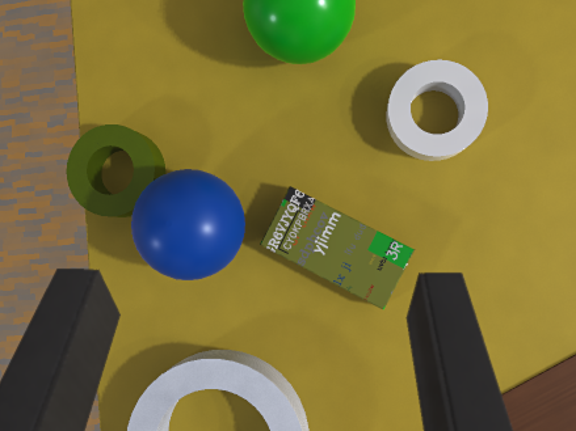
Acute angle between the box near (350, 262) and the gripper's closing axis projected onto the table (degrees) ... 27
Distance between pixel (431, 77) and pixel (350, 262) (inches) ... 4.8
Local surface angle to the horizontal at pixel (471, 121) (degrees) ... 1
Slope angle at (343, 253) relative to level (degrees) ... 0
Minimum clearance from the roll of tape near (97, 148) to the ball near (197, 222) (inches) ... 0.3
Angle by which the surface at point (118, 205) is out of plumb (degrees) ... 90
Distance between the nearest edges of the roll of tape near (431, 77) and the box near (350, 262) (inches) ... 2.1
